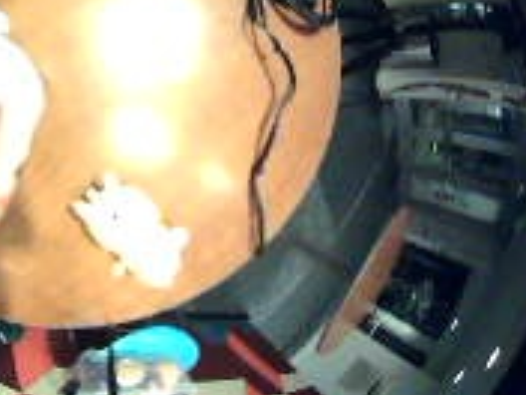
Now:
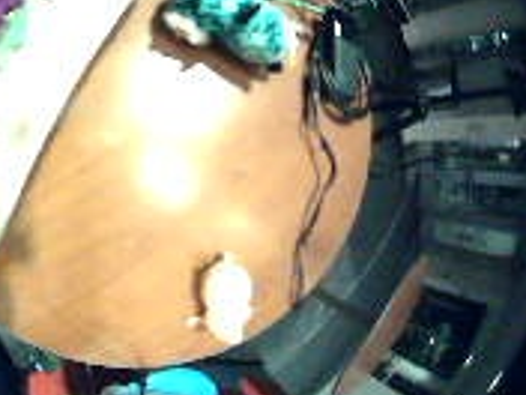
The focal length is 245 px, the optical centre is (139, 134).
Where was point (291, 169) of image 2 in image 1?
[236, 71]
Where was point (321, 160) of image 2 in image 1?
[275, 65]
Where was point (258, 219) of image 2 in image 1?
[197, 132]
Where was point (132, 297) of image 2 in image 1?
[41, 237]
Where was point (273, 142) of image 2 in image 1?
[210, 37]
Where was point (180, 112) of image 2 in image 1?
out of view
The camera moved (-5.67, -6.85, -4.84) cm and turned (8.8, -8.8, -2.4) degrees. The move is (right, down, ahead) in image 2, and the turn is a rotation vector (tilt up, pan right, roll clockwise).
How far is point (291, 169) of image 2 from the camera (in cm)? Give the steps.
Same point in image 1: (236, 71)
Lens distortion: too large to triangulate
Depth ≈ 27.3 cm
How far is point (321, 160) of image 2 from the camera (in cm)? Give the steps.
Same point in image 1: (275, 65)
Lens distortion: too large to triangulate
Depth ≈ 27.8 cm
